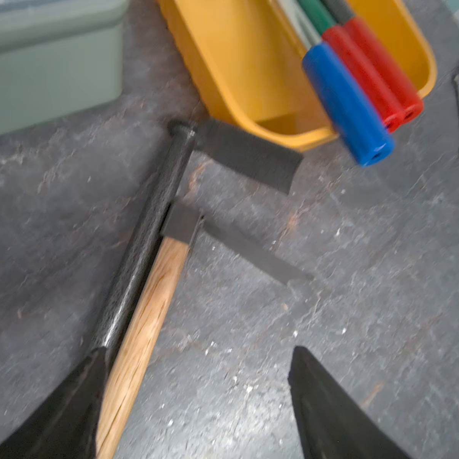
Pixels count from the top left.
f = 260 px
Sorting by position in the frame with the highest in the image listed first, which of the blue handle or the red grip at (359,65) comes first?
the red grip
Suppose the left side of the image were blacked out. Would the blue handle be hidden?
no
Using screen coordinates where y increases downward, is the dy needed to move a cursor from the red grip to the blue handle negative or positive?
positive
If the red grip is the target, which direction of camera turn would worsen the aim, right or left?
left
